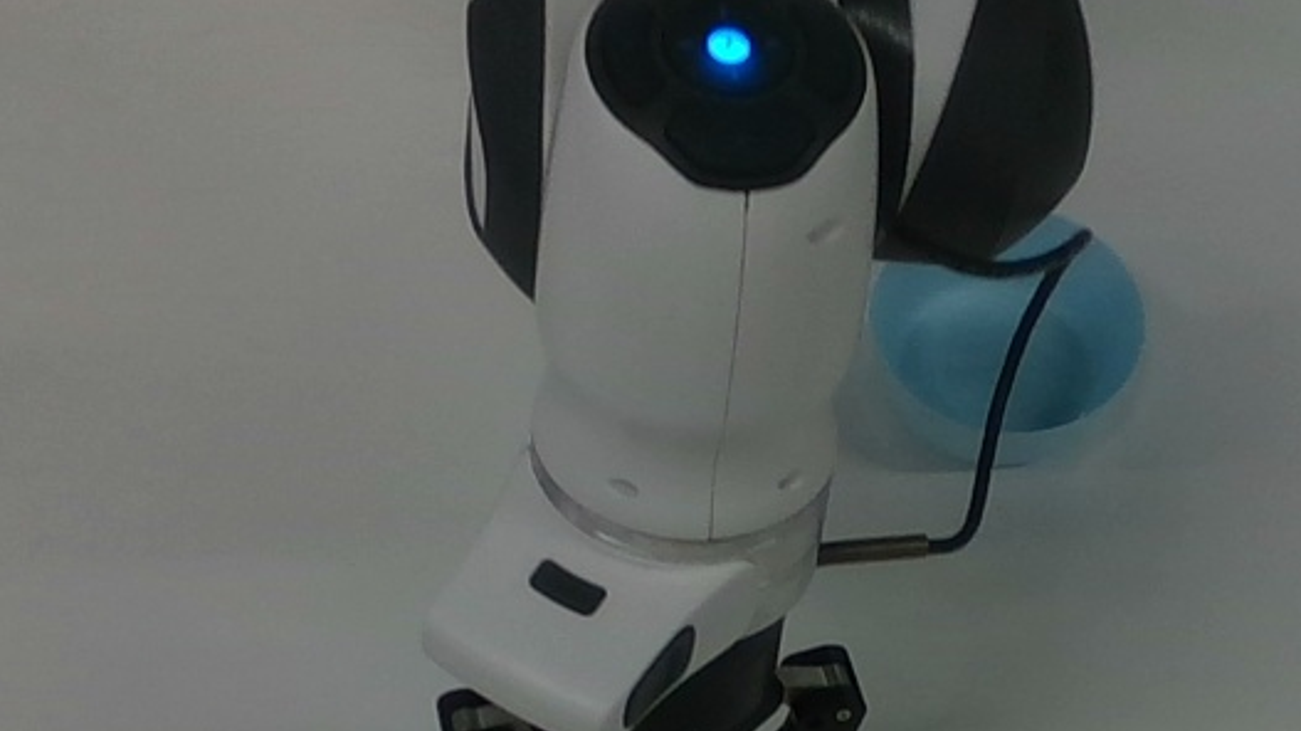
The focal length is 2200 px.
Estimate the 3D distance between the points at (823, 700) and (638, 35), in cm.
27.0
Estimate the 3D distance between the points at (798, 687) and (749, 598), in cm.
11.6
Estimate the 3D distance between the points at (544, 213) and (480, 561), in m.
0.103
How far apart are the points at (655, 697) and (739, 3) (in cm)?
18.7
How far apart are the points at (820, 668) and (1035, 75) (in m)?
0.214
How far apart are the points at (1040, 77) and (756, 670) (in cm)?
19.1
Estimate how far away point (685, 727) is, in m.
0.671
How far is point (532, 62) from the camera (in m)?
0.577
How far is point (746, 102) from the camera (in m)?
0.512
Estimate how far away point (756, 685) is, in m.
0.675
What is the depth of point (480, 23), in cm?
59.8
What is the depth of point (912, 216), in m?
0.628
